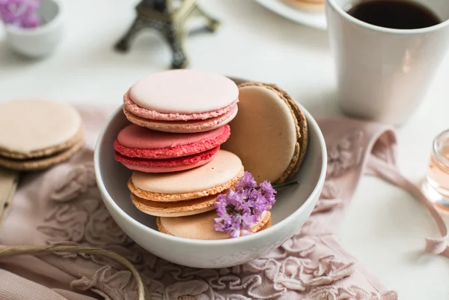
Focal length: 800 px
Width across the white ceramic bowl at (x=220, y=249), please.
8.7 cm
Tell me how long the lilac flower sprig at (x=243, y=205) is, end to end.
3.9 cm
Compute the real length of the caramel macaron at (x=202, y=226).
4.7 cm
